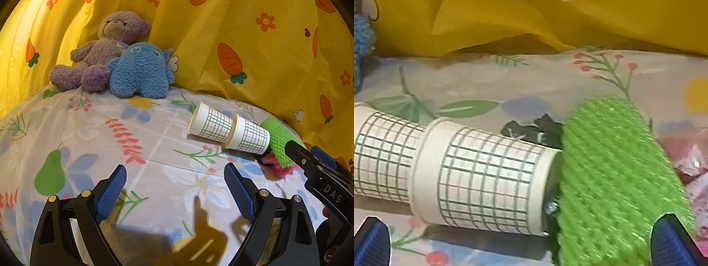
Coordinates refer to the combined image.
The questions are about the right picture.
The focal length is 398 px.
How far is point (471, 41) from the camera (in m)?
0.44
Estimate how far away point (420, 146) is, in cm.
22.6
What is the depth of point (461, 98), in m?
0.39
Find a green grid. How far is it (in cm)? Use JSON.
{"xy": [450, 175], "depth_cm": 21.6}
